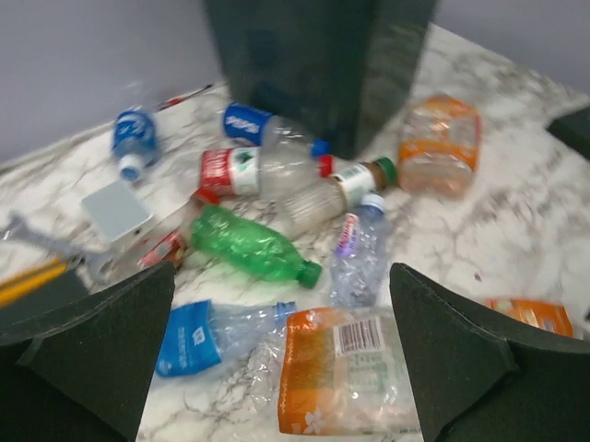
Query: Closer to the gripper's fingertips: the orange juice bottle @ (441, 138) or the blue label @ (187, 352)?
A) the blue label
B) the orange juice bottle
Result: A) the blue label
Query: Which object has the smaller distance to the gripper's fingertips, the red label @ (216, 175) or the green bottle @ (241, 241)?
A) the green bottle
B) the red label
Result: A) the green bottle
